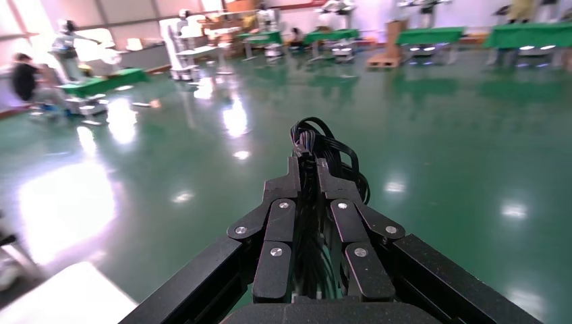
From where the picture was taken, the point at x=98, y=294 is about 877 millimetres away.
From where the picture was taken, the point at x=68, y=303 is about 852 millimetres away.
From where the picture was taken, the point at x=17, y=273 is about 1365 millimetres away.
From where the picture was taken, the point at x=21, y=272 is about 1372 millimetres away.
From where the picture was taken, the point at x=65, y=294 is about 880 millimetres away.
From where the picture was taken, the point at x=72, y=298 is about 868 millimetres away.
